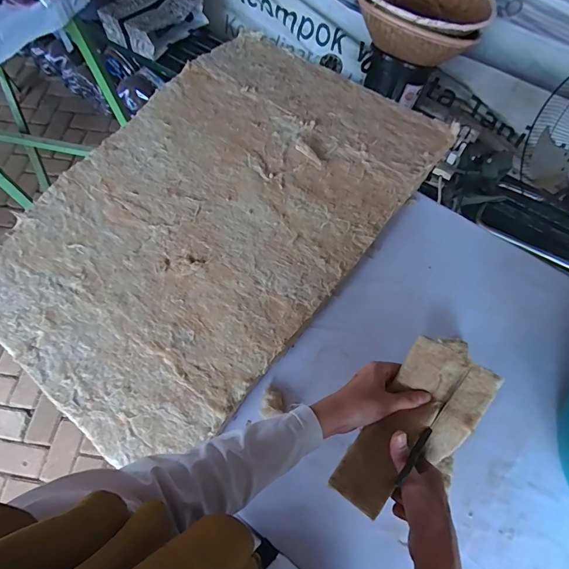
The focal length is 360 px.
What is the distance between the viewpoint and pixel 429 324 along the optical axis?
1.884ft

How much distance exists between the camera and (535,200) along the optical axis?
3.754 ft

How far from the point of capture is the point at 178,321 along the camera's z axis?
0.56m

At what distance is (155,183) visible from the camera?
68.4 centimetres

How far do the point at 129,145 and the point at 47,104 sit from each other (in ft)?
6.36

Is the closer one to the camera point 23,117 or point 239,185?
point 239,185

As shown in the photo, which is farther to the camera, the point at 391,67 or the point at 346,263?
the point at 391,67

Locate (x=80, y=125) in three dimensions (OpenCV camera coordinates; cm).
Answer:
(-111.0, -85.6, 209.6)

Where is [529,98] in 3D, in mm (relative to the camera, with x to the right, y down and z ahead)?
(842, -633, 1267)

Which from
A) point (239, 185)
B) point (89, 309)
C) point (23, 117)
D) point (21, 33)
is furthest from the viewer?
point (23, 117)

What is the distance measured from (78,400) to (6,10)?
47.99 inches

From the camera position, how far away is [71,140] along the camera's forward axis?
81.33 inches

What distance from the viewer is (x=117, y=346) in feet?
1.81

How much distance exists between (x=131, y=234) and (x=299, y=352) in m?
0.35

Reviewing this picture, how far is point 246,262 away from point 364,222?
0.21m

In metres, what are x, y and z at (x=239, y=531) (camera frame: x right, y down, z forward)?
(-0.038, 0.209, 0.294)

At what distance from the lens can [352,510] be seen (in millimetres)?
466

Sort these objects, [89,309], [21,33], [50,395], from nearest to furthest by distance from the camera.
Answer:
[50,395], [89,309], [21,33]

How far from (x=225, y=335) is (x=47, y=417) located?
1.08 m

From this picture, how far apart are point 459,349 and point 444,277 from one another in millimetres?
134

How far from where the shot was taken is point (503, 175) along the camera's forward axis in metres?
1.20

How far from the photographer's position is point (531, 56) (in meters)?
1.21

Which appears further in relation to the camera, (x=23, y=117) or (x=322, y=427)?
(x=23, y=117)
